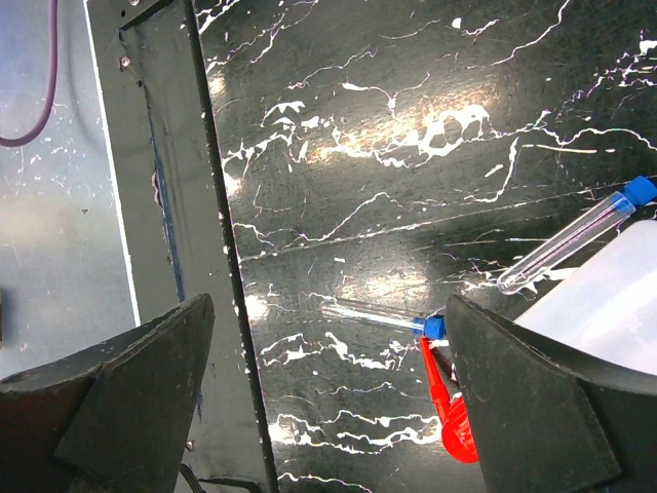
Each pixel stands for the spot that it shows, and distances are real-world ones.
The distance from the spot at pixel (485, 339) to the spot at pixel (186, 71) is 33.1 centimeters.
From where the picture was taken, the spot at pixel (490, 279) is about 23.6 centimeters away.
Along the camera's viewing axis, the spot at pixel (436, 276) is 25.0 centimeters out.
